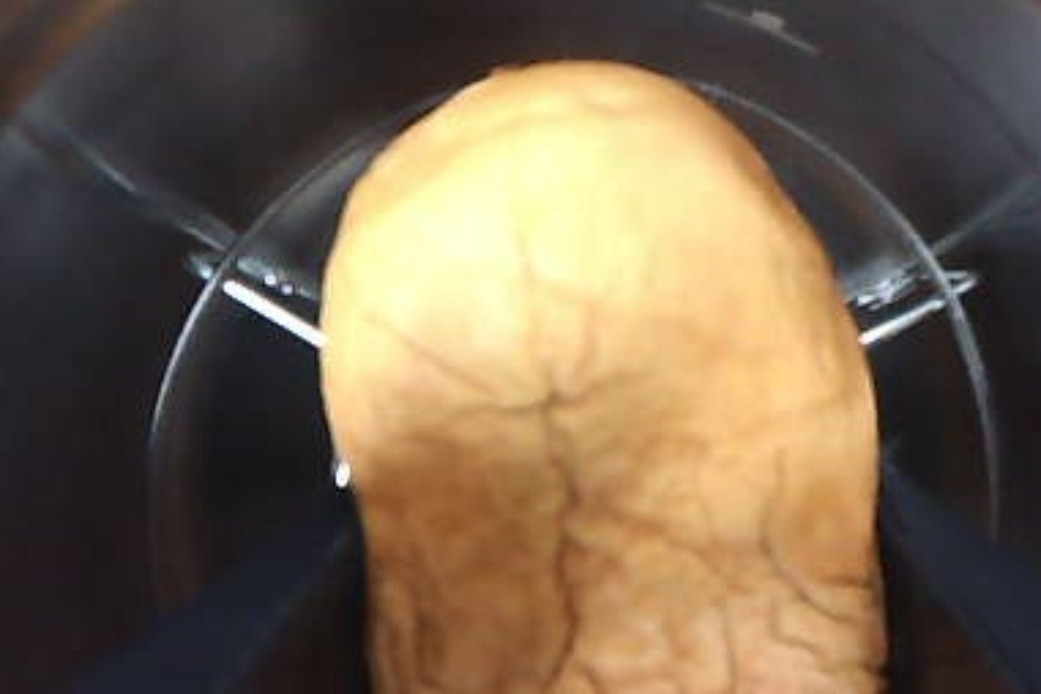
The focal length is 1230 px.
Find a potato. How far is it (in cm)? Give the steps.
Position in the image: (610, 463)
Endpoints: (357, 499), (877, 452)
Apparent span = sqrt((877 - 357)**2 + (499 - 452)**2) = 522 px
Actual span ~ 4.7 cm
Distance = focal length * actual span / apparent span = 1230 * 4.7 / 522 = 11.1 cm
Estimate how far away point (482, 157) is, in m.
0.110
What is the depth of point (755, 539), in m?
0.105
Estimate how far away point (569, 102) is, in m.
0.112
